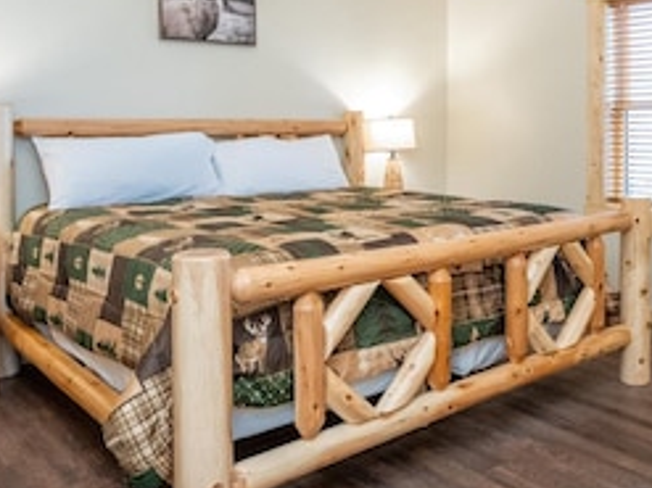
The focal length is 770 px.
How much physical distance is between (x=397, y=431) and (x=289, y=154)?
209cm

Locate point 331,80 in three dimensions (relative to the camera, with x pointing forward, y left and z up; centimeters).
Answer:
(459, -5, 98)

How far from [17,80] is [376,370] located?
90.0 inches

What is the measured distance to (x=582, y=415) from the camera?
2.77m

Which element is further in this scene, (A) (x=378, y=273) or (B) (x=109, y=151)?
(B) (x=109, y=151)

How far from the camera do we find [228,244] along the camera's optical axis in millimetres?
2378

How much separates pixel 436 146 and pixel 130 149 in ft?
7.23

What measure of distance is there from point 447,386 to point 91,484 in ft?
3.60

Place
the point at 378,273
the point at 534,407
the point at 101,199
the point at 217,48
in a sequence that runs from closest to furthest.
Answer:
1. the point at 378,273
2. the point at 534,407
3. the point at 101,199
4. the point at 217,48

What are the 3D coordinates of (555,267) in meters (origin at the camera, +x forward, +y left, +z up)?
(2.79, -0.87, -0.09)

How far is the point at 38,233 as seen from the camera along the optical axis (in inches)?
128

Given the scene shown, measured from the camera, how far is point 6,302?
3542 mm

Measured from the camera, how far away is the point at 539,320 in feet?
8.80

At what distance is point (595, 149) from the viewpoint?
414cm

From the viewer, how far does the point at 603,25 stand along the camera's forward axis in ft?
13.2

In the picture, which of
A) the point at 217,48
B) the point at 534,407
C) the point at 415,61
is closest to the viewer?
the point at 534,407

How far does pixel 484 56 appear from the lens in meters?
4.81

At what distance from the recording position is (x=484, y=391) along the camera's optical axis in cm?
246

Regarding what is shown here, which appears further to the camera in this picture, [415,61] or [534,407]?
[415,61]

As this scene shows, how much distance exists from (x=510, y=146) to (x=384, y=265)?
111 inches

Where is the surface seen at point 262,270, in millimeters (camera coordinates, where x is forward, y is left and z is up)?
(1921, 137, -59)

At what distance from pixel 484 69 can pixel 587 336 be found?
8.12ft
